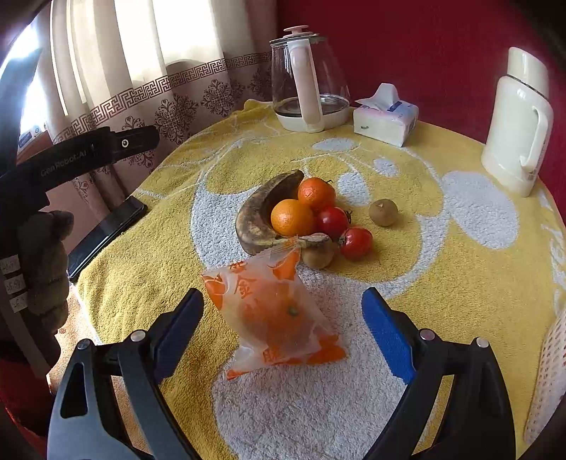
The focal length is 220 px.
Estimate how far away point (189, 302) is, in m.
0.10
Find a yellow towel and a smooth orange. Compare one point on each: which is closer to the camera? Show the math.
Yellow towel: at (466, 261), depth ≈ 14.7 cm
Smooth orange: at (292, 218), depth ≈ 17.8 cm
Depths: 14.7 < 17.8
Answer: yellow towel
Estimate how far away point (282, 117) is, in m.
0.37
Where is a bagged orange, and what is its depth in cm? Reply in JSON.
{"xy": [260, 294], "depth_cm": 11.6}
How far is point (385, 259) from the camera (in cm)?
16.9
